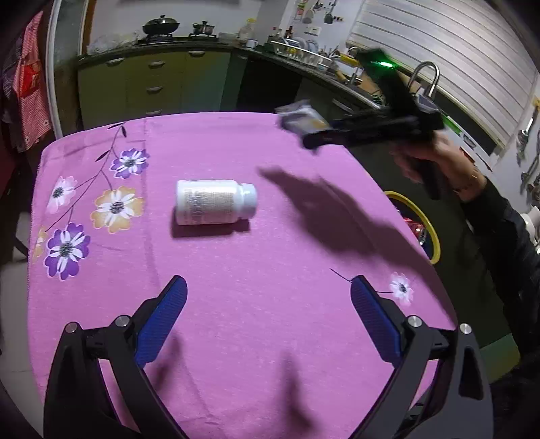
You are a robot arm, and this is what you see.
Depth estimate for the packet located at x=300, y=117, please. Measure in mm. 245
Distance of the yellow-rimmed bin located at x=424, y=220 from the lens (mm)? 487
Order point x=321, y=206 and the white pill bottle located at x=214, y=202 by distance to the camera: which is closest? white pill bottle located at x=214, y=202
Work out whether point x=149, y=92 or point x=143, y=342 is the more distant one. point x=149, y=92
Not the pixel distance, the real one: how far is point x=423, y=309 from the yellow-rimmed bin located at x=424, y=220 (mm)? 372
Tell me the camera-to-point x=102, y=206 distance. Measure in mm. 195
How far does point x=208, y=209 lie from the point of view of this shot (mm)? 198
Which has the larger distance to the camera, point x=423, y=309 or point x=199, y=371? point x=423, y=309
